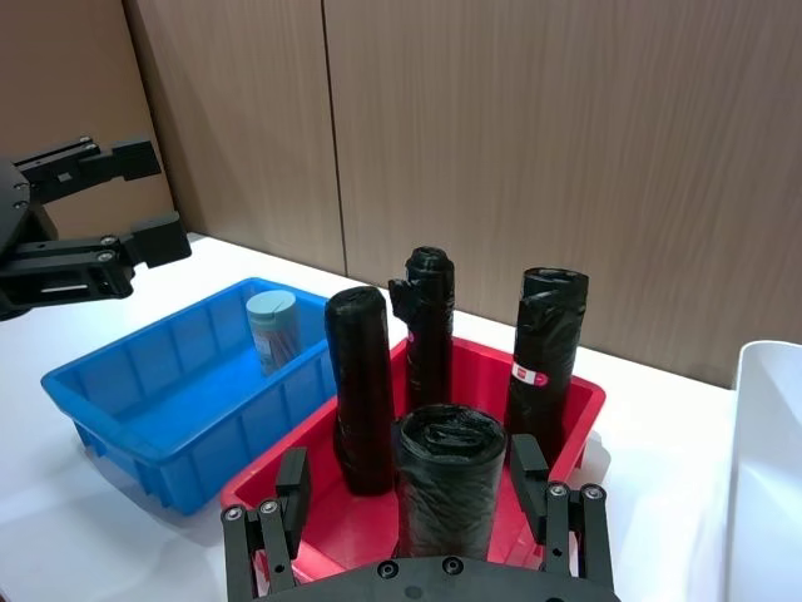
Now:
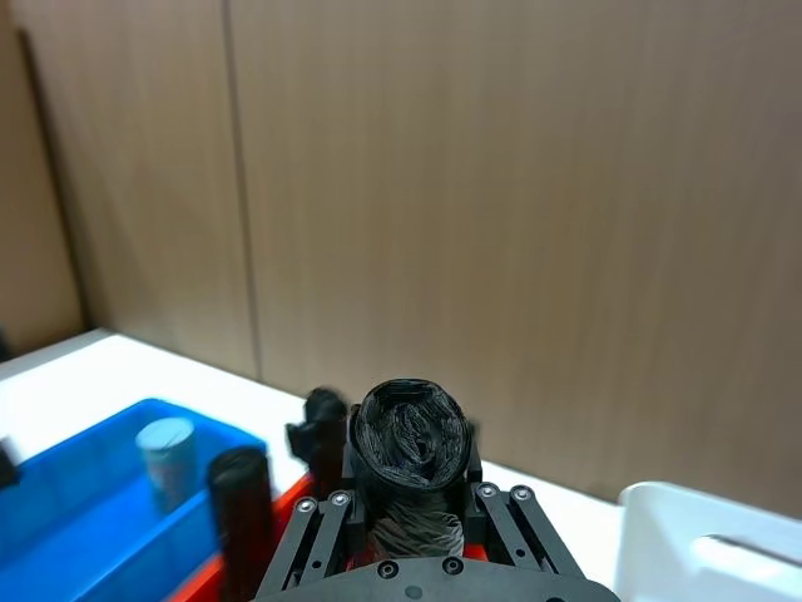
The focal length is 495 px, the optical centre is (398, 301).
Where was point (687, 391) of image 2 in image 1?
out of view
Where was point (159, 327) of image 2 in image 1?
[249, 228]
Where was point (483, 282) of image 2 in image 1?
[584, 154]
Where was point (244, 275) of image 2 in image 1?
[332, 166]
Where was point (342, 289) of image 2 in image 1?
[432, 173]
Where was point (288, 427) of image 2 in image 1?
[392, 285]
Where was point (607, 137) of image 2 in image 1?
out of view
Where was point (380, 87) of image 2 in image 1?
out of view
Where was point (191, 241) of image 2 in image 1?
[278, 135]
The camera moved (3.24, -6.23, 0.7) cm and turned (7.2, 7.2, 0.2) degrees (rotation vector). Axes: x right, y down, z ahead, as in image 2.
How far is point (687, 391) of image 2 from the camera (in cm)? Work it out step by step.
Match in image 1: out of view, so can't triangulate
Depth by eye ~ 44.0 cm
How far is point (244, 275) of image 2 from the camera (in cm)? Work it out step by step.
Match in image 1: (332, 166)
Lens distortion: small
Corrected for the turn = (332, 166) rotated by (-7.2, -7.2, -0.2) degrees = (269, 229)
Parallax in y = 229 - 275 = -46 px
Pixels from centre = 229 - 301 = -72 px
Depth = (focal length * move down - pixels from centre * move ahead) / parallax = (495 * (-6.23) - (-72) * 0.7) / (-46) = (-3083.85 - (-50.4)) / (-46) = -3033.45 / (-46) = 65.9 cm
